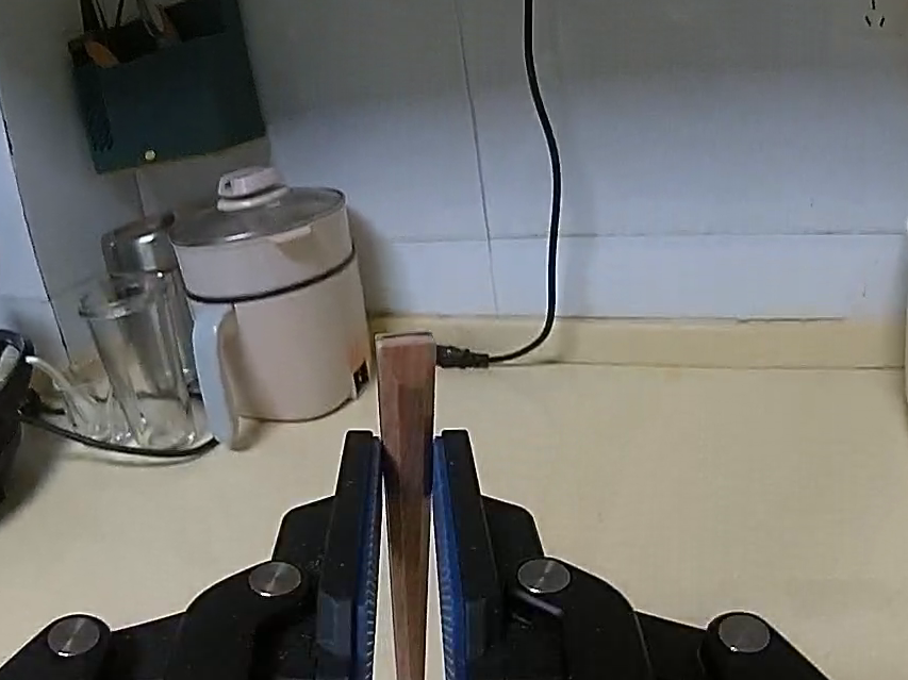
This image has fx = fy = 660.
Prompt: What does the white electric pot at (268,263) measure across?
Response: 15.3cm

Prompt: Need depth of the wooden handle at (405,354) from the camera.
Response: 11.0cm

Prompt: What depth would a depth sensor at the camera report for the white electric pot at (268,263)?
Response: 53.6cm

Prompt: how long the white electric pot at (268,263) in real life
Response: 23.2cm

